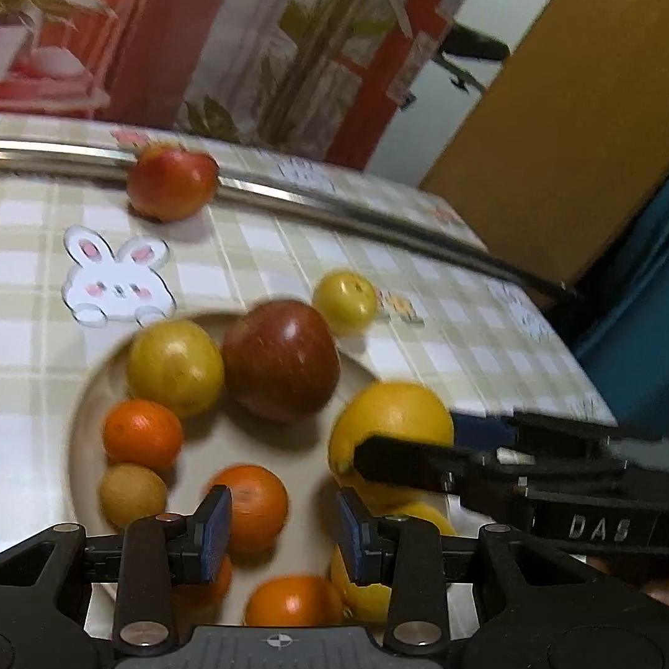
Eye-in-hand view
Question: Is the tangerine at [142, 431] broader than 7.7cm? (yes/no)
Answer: no

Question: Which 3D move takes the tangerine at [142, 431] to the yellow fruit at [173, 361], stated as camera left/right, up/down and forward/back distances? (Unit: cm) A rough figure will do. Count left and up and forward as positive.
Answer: -1, +3, +2

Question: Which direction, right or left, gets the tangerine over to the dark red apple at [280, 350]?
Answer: right

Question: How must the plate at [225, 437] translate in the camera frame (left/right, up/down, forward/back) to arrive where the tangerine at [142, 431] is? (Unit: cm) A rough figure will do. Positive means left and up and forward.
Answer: +3, +1, -6

